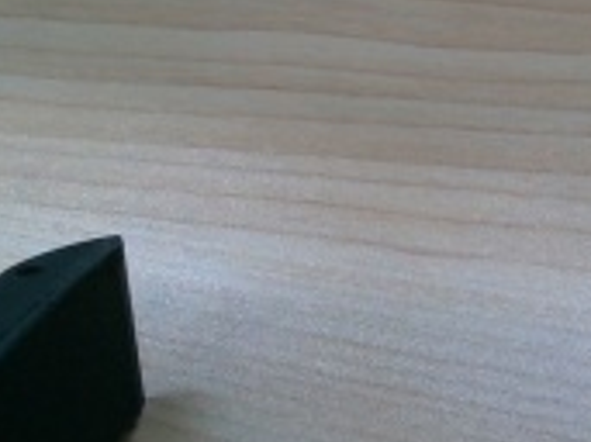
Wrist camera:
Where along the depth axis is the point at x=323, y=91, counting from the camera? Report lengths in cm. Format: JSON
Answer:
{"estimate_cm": 11.2}
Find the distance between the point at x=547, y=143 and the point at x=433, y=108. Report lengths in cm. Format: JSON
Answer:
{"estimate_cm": 1.7}
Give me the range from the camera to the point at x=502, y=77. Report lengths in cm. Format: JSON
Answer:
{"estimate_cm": 10.9}
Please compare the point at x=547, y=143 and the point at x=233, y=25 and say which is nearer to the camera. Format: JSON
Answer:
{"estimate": "point at x=547, y=143"}
